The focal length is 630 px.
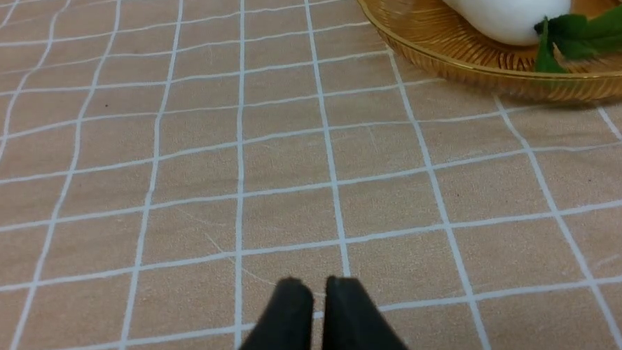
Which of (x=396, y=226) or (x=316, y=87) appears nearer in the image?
(x=396, y=226)

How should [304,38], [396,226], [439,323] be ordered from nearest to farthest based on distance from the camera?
[439,323], [396,226], [304,38]

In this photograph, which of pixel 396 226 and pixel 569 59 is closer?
pixel 396 226

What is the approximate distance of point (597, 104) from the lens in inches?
12.99

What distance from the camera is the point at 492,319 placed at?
0.804 feet

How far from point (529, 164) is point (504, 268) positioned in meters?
0.066

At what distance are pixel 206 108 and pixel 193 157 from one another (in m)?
0.045

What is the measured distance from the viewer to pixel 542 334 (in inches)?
9.36

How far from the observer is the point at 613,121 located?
320 mm

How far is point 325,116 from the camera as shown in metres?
0.353

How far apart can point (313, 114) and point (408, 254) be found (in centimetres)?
11.4

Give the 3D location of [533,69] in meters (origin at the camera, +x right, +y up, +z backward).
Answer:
(0.124, 0.059, -0.354)

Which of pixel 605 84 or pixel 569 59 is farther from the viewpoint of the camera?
pixel 569 59

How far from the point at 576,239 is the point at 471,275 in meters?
0.048

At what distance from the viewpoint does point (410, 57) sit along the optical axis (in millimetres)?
349

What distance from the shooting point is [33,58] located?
43.5cm

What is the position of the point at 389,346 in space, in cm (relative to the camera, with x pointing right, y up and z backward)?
(1.1, -2.4, -9.0)

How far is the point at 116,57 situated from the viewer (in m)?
0.426

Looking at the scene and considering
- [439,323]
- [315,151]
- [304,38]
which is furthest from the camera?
[304,38]

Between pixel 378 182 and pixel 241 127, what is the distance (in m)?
0.091

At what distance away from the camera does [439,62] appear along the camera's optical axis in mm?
324

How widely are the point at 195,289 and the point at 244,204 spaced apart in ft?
0.173

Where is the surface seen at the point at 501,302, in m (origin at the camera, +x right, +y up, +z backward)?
(0.075, -0.050, -0.250)
